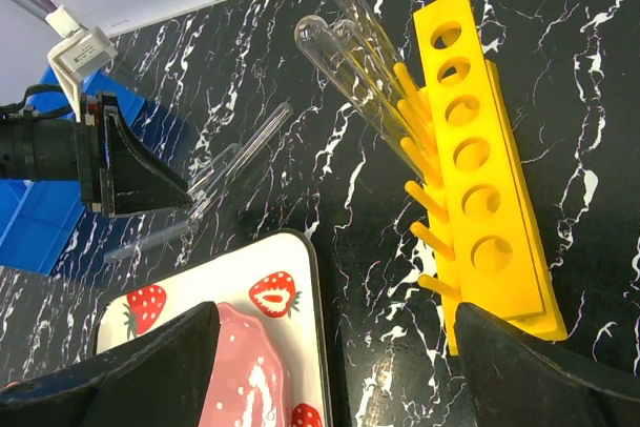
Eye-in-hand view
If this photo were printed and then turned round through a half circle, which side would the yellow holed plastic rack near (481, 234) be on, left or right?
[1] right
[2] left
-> [2]
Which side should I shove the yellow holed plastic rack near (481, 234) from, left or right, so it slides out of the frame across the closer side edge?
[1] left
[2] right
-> [1]
